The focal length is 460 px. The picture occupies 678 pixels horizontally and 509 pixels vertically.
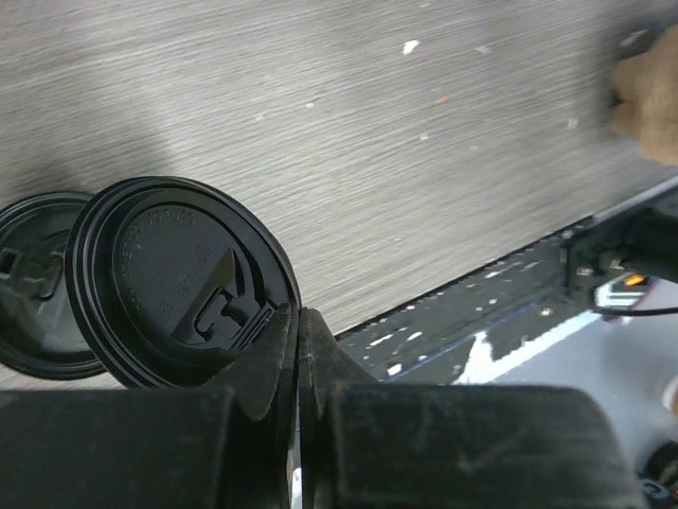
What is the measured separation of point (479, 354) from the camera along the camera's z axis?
0.45m

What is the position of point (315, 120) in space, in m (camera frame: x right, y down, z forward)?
(-0.016, -0.087, 0.296)

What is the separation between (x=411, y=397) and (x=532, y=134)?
0.41 metres

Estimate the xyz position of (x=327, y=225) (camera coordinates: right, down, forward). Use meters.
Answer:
(-0.008, -0.021, 0.326)

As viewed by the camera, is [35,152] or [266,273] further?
[35,152]

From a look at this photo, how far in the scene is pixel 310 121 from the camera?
295mm

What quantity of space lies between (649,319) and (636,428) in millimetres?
188

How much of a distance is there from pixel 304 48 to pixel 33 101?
153 mm

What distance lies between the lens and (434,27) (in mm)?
317

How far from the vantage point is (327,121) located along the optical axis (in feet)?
0.99

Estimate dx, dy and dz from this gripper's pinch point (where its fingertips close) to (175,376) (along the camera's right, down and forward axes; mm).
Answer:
(-45, 25, 12)

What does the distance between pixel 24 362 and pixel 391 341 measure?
0.27m

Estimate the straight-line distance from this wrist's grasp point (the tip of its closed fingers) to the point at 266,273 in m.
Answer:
0.02

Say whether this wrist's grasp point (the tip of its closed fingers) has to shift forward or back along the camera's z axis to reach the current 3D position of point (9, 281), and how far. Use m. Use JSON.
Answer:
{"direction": "forward", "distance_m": 0.058}

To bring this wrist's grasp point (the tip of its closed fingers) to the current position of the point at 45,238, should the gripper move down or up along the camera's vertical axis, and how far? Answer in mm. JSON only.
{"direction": "up", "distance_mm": 27}

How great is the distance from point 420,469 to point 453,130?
34.9 cm

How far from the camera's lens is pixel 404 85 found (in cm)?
32.0

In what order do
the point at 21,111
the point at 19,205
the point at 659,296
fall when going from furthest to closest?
the point at 659,296
the point at 21,111
the point at 19,205

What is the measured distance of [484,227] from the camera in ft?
1.32

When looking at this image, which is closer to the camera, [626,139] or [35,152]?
[35,152]

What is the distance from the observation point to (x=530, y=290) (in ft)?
1.50

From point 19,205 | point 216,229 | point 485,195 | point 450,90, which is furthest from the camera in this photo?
point 485,195

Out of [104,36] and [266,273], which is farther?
[104,36]

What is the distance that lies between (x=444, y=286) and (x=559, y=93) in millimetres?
186

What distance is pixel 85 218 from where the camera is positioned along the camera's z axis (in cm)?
14.7

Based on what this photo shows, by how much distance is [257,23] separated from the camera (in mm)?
260

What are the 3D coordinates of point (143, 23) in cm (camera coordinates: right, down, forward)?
(-10.3, -12.1, 23.2)
